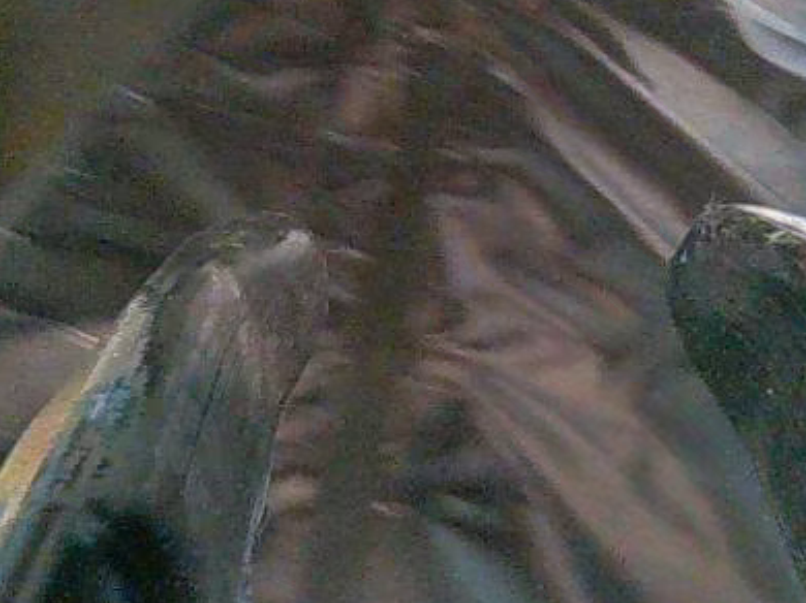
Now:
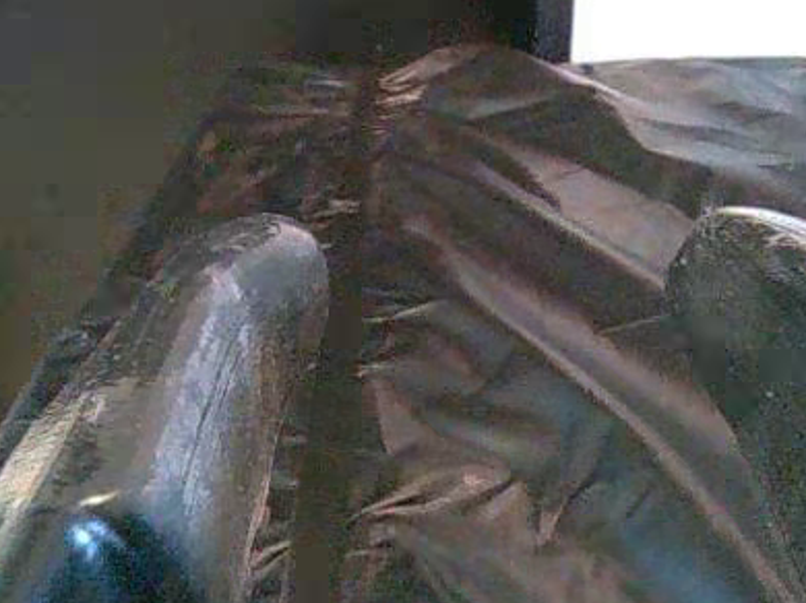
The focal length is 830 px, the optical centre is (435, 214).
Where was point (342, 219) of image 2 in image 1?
[427, 49]
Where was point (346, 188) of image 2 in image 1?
[432, 19]
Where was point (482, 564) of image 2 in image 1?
[545, 423]
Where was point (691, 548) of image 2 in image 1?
hidden
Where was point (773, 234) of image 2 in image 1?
on the gripper
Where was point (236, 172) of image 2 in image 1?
out of view
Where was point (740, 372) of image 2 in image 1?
on the gripper
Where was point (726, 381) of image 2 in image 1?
on the gripper
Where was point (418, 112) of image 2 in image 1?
out of view
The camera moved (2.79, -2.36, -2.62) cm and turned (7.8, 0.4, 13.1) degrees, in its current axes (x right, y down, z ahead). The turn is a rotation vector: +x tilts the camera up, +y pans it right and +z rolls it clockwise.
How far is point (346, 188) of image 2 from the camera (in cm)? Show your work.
In image 1: (432, 19)
Lens distortion: small
With the camera's turn undone = (432, 19) rotated by (-7.8, -0.4, -13.1) degrees = (396, 140)
Shift in x = 396 - 346 = 50 px
Pixels from centre = 396 - 435 = -39 px
Depth = (focal length * move right - pixels from centre * move ahead) / shift = (830 * 2.79 - (-39) * (-2.62)) / 50 = (2315.7 - 102.18) / 50 = 2213.52 / 50 = 44.3 cm
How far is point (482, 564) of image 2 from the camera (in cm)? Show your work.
In image 1: (545, 423)
Lens distortion: small
With the camera's turn undone = (545, 423) rotated by (-7.8, -0.4, -13.1) degrees = (603, 515)
Shift in x = 603 - 482 = 121 px
Pixels from centre = 603 - 435 = 168 px
Depth = (focal length * move right - pixels from centre * move ahead) / shift = (830 * 2.79 - 168 * (-2.62)) / 121 = (2315.7 - (-440.16)) / 121 = 2755.86 / 121 = 22.8 cm
